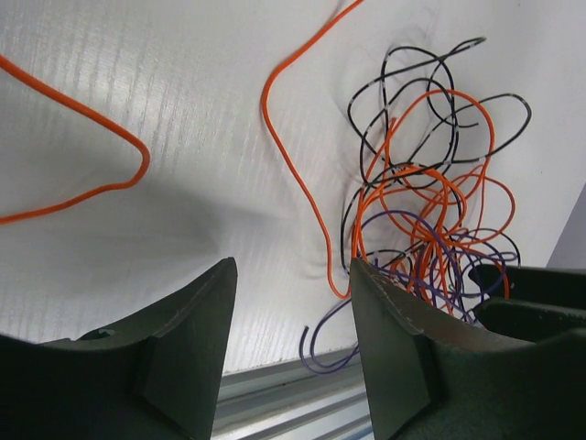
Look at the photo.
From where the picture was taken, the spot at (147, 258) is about 13.9 centimetres away.
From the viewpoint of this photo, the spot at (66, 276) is 12.4 centimetres away.
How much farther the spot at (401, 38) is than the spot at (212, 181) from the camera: 3.6 centimetres.
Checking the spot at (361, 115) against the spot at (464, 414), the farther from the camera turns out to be the spot at (361, 115).
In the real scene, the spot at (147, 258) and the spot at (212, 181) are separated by 3.9 centimetres, point to point.
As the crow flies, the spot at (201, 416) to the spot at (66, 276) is 6.8 centimetres.
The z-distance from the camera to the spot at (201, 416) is 9.9 centimetres.
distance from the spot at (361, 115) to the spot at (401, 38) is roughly 4.6 centimetres
